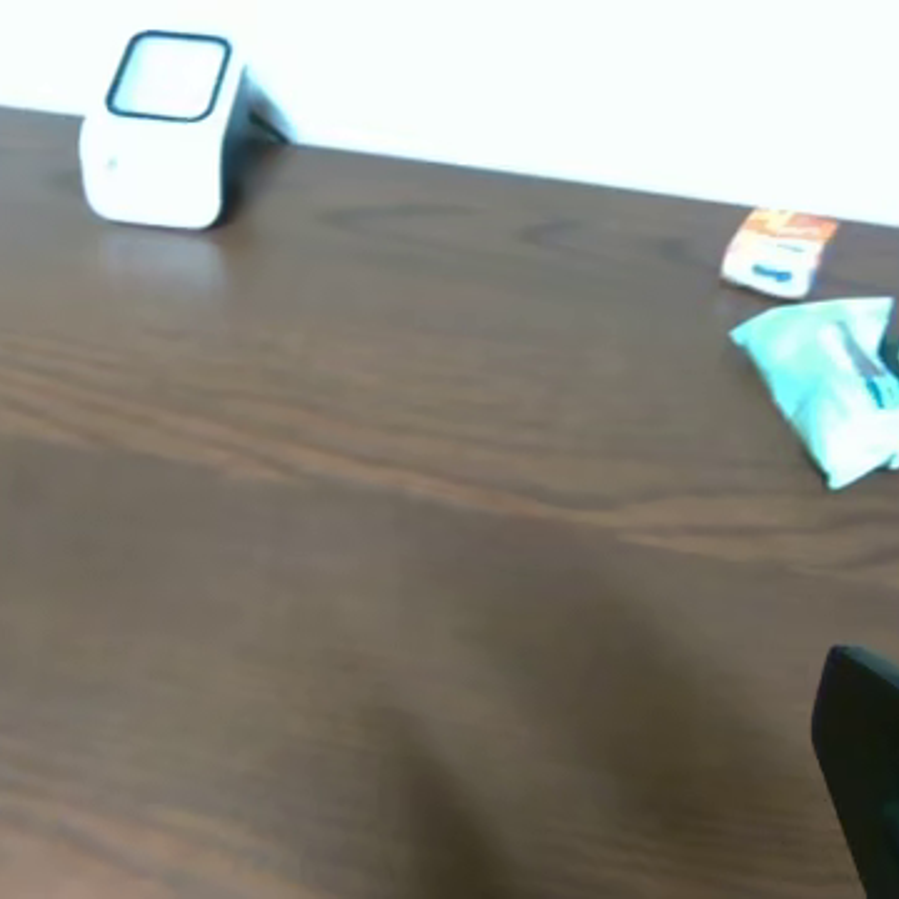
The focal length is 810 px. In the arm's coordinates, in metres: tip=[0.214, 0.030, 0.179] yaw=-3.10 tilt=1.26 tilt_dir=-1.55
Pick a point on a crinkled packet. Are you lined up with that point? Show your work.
Crinkled packet: at (867, 425)
Where the gripper would land if lowered straight down: below the image
Offset right in the image: about 0.239 m
Offset up in the image: about 0.242 m
Image right, in the arm's axes = (cos(yaw), sin(yaw)) = (cos(-3.10), sin(-3.10)) = (-0.999, -0.042)
Image up, in the arm's axes = (-sin(yaw), cos(yaw)) = (0.042, -0.999)
Move = offset right * image right + offset up * image up = 0.239 * (-0.999, -0.042) + 0.242 * (0.042, -0.999) = (-0.229, -0.252) m
New position = tip + move = (0.214, 0.030) + (-0.229, -0.252) = (-0.015, -0.222) m
Distance to move = sqrt((-0.229)^2 + (-0.252)^2) = 0.341 m
Lined up (within 0.02 m)? 0.341 >= 0.02, so no
